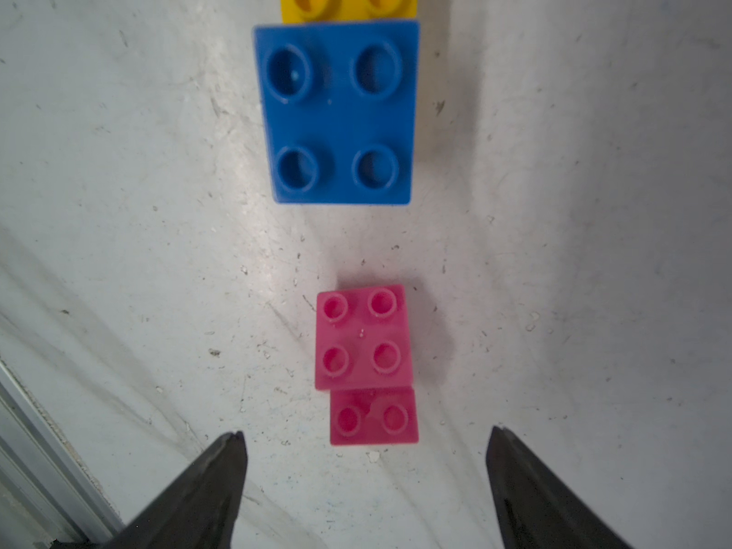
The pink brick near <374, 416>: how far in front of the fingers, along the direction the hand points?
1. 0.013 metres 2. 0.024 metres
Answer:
1
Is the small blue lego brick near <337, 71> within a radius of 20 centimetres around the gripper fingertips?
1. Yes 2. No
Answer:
1
